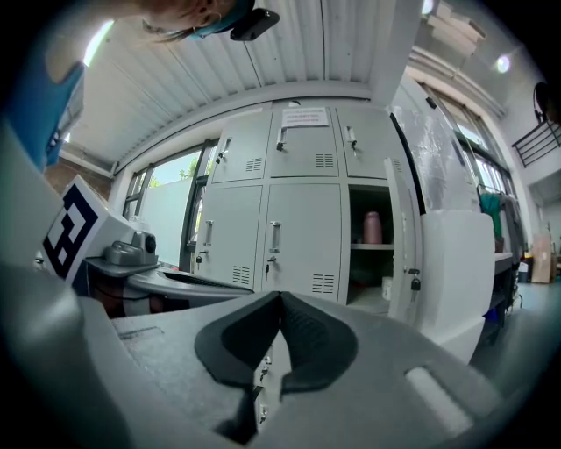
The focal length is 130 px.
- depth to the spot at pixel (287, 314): 9 cm
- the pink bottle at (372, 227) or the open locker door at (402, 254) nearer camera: The open locker door
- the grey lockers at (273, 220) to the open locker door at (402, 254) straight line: 40 cm
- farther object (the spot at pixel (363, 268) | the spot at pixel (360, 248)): The spot at pixel (363, 268)
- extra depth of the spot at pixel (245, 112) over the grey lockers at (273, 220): 80 cm
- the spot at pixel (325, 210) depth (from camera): 44 cm
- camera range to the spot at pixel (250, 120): 61 cm
